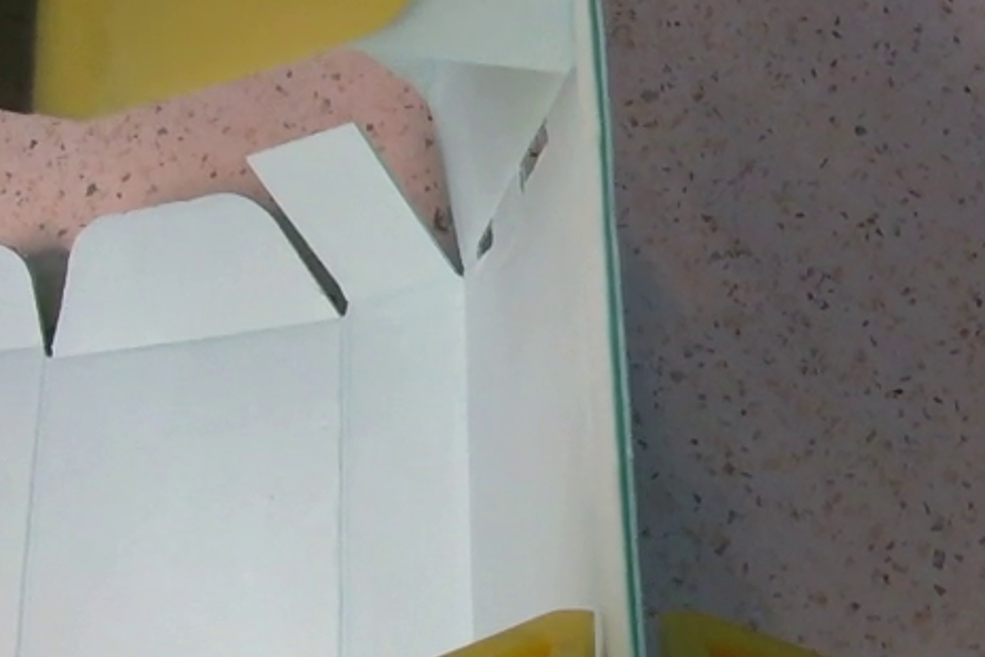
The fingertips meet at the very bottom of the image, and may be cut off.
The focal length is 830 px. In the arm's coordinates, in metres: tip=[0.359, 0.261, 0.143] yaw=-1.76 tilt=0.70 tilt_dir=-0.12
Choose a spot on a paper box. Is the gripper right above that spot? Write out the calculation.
Paper box: at (223, 505)
Spot straight below the gripper: (656, 589)
Gap right in the picture ≈ -0.119 m
Gap up in the picture ≈ 0.023 m
Picture right, in the arm's axes = (cos(yaw), sin(yaw)) = (cos(-1.76), sin(-1.76)) = (-0.188, -0.982)
Picture up, in the arm's axes = (-sin(yaw), cos(yaw)) = (0.982, -0.188)
Move = gap right * picture right + gap up * picture up = -0.119 * (-0.188, -0.982) + 0.023 * (0.982, -0.188) = (0.045, 0.113) m
New position = tip + move = (0.359, 0.261) + (0.045, 0.113) = (0.404, 0.374) m
Length of the move = sqrt(0.045^2 + 0.113^2) = 0.122 m
Lined up (within 0.02 m)? 0.122 >= 0.02, so no
